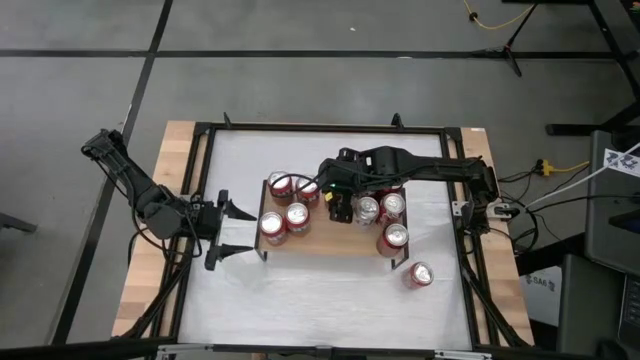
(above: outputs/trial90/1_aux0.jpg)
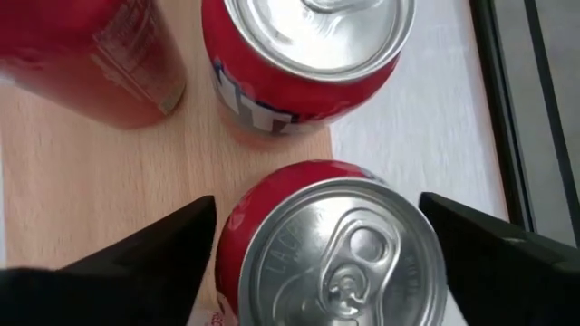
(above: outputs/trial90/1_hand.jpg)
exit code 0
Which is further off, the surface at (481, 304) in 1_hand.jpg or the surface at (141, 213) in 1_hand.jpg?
the surface at (141, 213) in 1_hand.jpg
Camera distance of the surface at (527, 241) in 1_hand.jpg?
6.7 cm
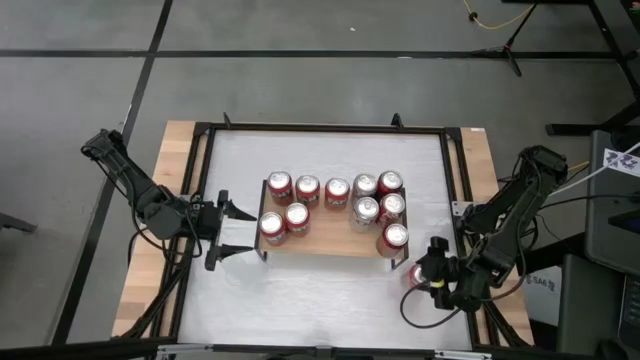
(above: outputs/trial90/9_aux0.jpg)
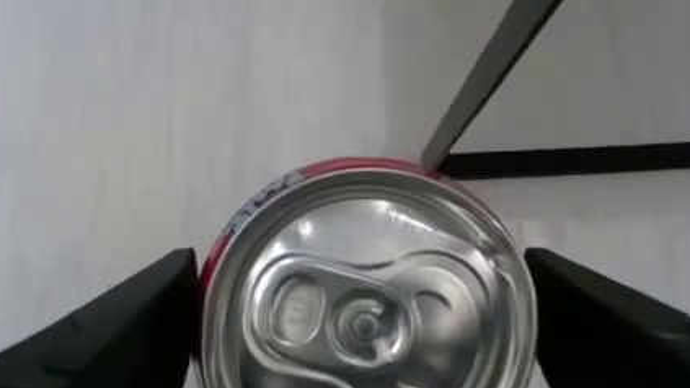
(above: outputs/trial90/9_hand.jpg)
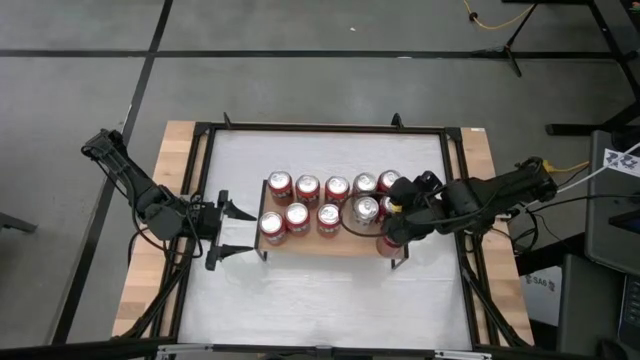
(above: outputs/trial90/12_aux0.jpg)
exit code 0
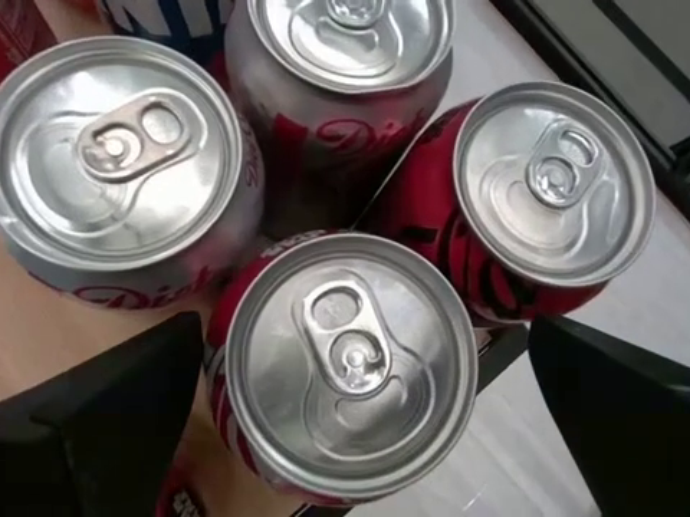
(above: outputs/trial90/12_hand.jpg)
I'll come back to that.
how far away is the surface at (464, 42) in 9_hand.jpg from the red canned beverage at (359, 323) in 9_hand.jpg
16.9 cm
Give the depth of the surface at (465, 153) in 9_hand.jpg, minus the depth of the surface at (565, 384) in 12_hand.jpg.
11.9 cm
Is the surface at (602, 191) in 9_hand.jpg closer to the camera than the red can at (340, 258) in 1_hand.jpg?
no
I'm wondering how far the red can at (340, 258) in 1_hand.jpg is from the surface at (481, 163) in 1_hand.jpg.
40.4 cm
